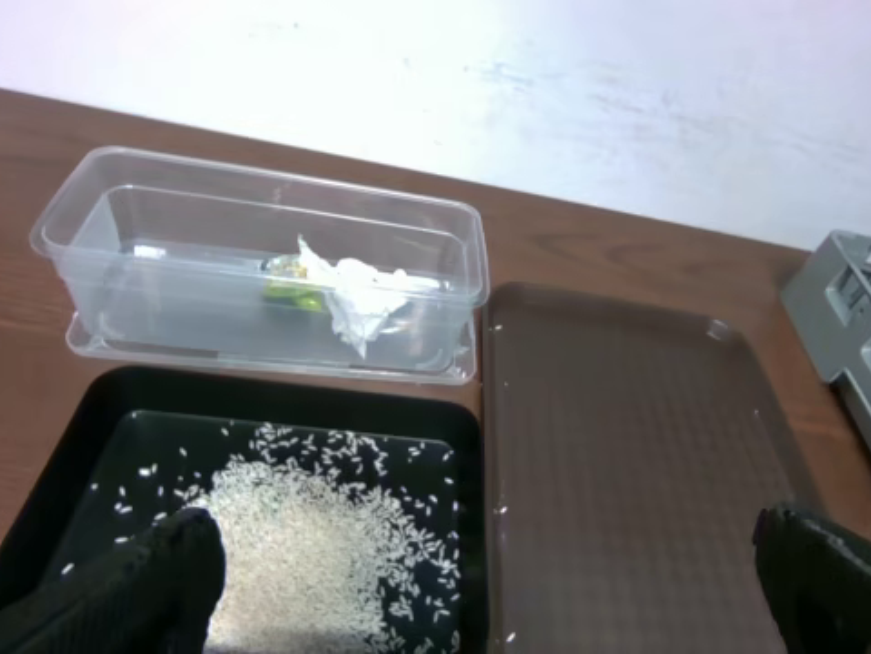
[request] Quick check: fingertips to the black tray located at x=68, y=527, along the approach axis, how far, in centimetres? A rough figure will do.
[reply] To be level with the black tray located at x=68, y=527, the gripper must still advance 20 cm.
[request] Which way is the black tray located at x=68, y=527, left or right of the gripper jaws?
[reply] To line up with the black tray located at x=68, y=527, the gripper must shift left.
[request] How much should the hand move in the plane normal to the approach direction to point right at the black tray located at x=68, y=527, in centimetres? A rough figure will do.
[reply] The alignment correction needed for the black tray located at x=68, y=527 in the end effector's frame is 26 cm left and 20 cm down.
